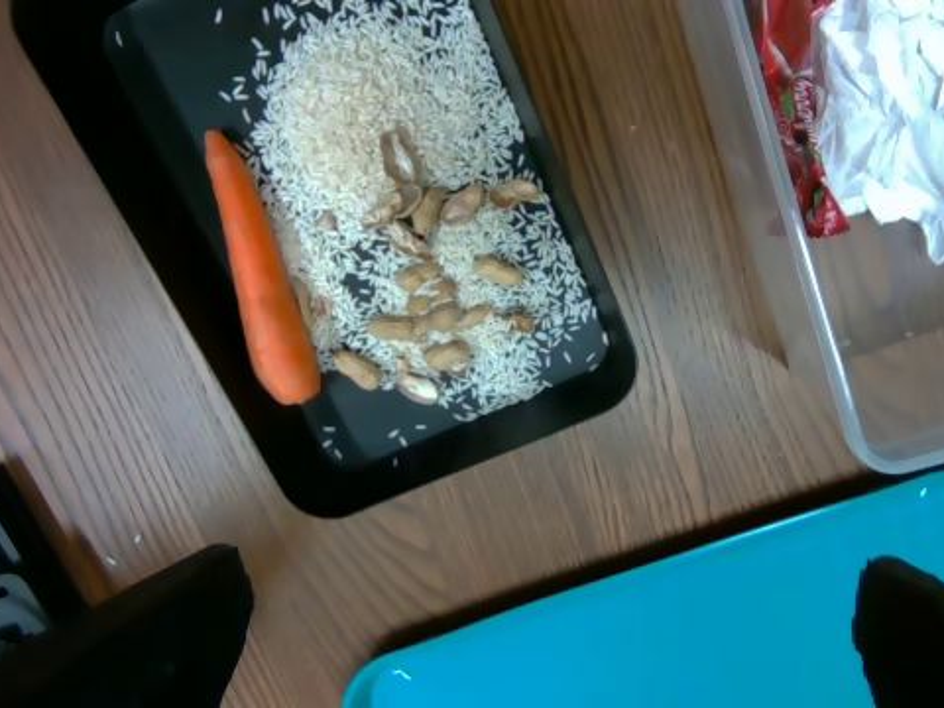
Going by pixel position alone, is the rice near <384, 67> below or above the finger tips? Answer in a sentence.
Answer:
In the picture, the rice near <384, 67> is above the finger tips.
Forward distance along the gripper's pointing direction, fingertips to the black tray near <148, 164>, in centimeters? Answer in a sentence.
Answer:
The approach-axis offset between the TCP and the black tray near <148, 164> is 24.1 centimeters.
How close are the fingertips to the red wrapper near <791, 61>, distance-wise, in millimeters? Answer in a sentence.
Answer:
The gap from the gripper tips to the red wrapper near <791, 61> is around 259 millimeters.
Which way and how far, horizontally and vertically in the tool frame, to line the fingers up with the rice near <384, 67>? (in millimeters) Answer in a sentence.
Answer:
It's 80 millimeters left and 63 millimeters up in the gripper's frame.
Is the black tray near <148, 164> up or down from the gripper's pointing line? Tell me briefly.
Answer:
It's up.
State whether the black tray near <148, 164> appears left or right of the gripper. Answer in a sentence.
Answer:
The side of the gripper that the black tray near <148, 164> is on is the left.
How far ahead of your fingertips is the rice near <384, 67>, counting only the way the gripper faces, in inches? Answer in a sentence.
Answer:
The approach depth from the fingertips to the rice near <384, 67> is about 10.0 inches.
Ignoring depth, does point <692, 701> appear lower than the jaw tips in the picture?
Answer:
Yes.
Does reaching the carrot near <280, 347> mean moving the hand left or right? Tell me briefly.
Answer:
The carrot near <280, 347> is positioned to the gripper's left.
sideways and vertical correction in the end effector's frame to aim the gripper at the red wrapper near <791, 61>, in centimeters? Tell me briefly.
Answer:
Move 10.1 centimeters right and 6.6 centimeters up.
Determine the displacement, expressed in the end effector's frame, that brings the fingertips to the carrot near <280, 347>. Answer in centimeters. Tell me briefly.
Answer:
Move 13.3 centimeters left, 6.0 centimeters down and 20.8 centimeters forward.
